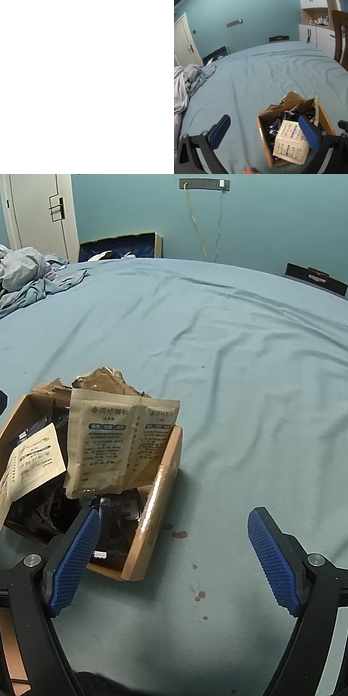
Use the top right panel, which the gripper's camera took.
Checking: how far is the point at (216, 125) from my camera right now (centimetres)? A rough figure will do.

8

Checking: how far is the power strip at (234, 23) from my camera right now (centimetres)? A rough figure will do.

126

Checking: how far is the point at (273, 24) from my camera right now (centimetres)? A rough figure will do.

136

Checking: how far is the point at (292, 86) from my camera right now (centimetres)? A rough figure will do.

34

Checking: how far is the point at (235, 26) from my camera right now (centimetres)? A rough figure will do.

132

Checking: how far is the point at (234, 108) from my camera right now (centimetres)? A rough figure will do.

32

